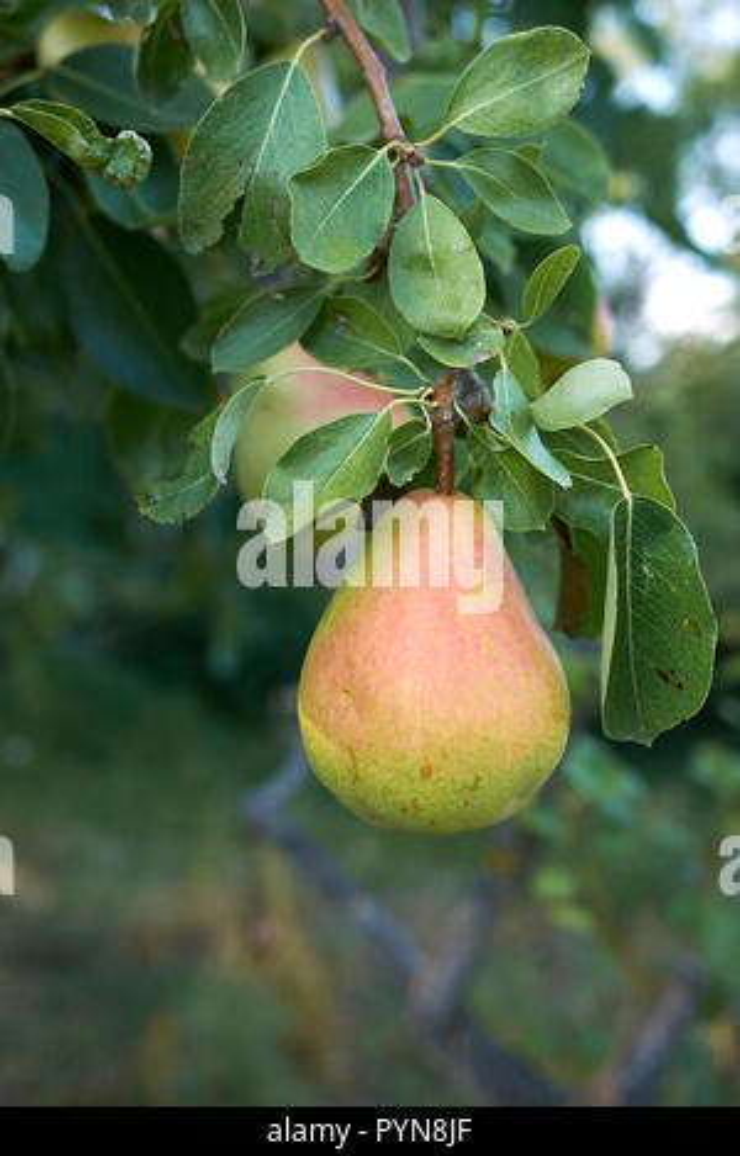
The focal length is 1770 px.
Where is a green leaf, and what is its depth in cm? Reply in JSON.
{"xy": [654, 624], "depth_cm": 47.7}
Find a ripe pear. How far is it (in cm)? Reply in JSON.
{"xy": [432, 679], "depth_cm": 47.7}
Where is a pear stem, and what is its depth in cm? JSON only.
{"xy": [445, 432], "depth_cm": 49.1}
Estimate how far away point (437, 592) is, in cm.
49.5
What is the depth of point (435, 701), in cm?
47.4
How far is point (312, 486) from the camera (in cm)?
47.4
